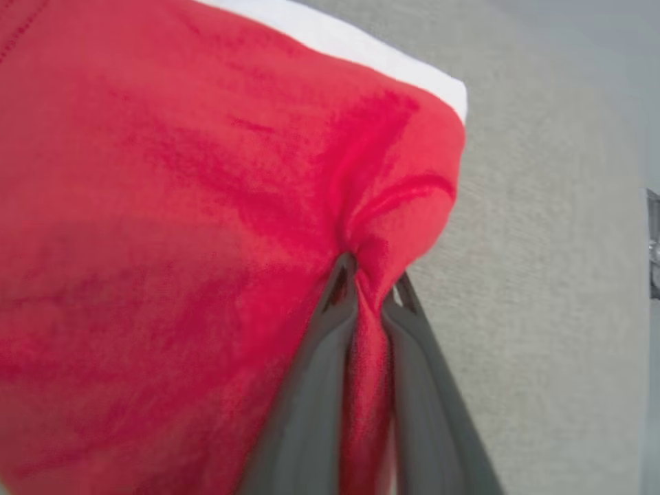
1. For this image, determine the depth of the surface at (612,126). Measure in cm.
About 22.7 centimeters.
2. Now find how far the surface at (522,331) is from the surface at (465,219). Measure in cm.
About 6.7 centimeters.
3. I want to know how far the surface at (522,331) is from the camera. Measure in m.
About 0.166 meters.
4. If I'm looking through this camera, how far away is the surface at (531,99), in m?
About 0.198 meters.
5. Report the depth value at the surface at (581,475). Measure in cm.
About 16.7 centimeters.
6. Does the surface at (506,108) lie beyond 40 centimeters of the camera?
Nope.
